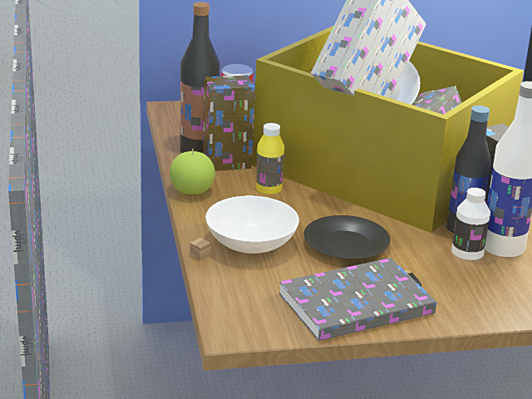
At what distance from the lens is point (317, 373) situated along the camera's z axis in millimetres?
2603

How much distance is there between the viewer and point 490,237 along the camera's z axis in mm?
1904

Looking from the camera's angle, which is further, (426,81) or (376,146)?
(426,81)

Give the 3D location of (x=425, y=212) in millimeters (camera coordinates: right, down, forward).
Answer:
(280, 23, 1959)

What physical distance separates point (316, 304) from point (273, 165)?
405 mm

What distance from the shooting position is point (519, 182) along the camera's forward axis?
72.33 inches

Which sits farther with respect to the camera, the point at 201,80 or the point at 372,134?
the point at 201,80

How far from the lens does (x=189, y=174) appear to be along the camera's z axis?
2.007 m

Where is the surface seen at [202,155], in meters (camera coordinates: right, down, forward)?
(-0.116, -0.080, 2.032)

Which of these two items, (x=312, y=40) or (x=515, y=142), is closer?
(x=515, y=142)

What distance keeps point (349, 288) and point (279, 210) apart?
0.246 metres

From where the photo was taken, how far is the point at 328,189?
81.69 inches

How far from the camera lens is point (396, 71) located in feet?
6.703

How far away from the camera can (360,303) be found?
5.639ft

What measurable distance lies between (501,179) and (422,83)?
0.417m

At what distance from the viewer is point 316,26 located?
2.459 metres

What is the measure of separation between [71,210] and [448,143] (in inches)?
63.11
